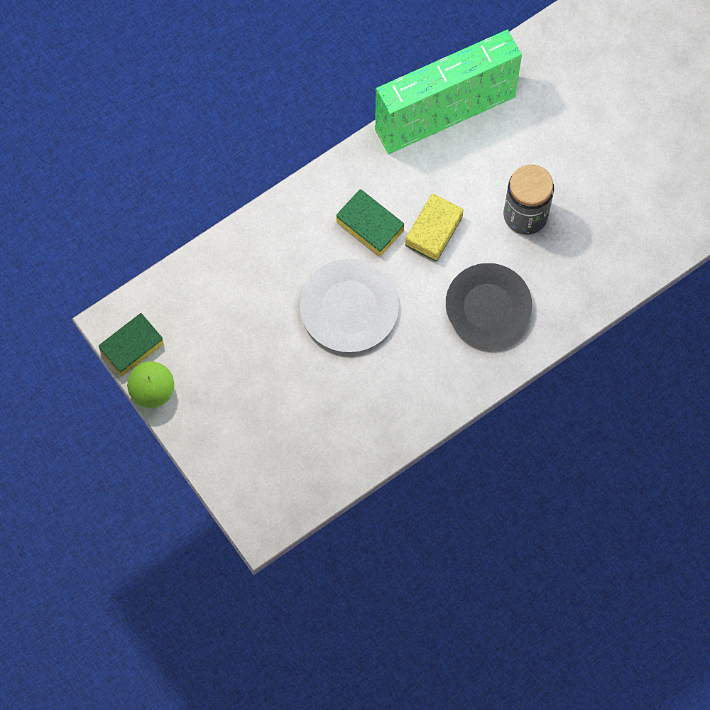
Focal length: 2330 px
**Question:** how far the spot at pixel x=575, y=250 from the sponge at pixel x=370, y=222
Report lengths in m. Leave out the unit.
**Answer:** 0.38

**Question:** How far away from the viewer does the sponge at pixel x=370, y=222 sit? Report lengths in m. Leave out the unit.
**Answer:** 4.22

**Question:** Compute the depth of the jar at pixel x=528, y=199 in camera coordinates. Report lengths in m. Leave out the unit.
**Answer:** 4.11

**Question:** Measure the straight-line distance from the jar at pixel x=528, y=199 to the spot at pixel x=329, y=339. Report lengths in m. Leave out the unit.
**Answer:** 0.43

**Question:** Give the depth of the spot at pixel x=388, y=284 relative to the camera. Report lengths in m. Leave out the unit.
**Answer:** 4.20

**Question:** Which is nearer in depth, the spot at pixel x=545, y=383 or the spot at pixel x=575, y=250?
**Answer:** spot at pixel x=575, y=250

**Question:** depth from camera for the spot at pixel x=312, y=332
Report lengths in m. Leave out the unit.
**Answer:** 4.17

